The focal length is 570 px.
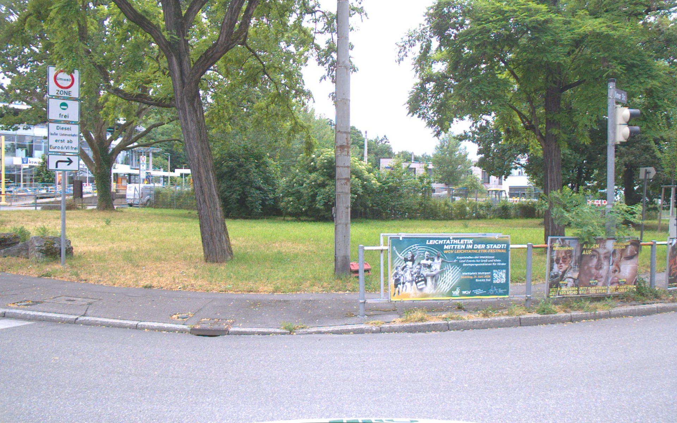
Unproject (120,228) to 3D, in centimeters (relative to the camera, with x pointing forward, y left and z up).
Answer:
(2058, 809, -72)

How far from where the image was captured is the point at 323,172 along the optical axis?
29228 millimetres

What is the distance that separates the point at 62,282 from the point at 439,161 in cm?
6721

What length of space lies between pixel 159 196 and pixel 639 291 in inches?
1488

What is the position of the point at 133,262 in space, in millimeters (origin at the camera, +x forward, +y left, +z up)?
(12139, 4498, -1096)

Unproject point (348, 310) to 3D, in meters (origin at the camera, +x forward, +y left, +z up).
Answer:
(8.57, -0.08, -1.47)

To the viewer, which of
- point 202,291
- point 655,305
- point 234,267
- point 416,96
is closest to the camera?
point 655,305

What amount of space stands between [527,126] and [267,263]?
28.4ft

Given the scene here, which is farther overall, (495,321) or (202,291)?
(202,291)

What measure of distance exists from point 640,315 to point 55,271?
10.5m

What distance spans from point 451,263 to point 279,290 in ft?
10.5

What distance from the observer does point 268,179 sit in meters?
32.8

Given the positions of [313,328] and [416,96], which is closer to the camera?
[313,328]

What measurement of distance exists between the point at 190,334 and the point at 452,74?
983cm

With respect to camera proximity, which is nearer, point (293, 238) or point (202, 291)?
point (202, 291)

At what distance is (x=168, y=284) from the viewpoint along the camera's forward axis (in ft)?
34.0

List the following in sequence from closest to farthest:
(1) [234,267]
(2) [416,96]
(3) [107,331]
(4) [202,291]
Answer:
(3) [107,331] < (4) [202,291] < (1) [234,267] < (2) [416,96]

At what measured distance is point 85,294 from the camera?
9.63 metres

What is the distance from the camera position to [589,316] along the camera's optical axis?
27.5ft

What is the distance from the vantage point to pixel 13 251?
515 inches

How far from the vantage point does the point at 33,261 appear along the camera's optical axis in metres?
12.1

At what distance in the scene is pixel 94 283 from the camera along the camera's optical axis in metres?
10.6

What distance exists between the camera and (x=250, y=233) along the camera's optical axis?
20.4 meters
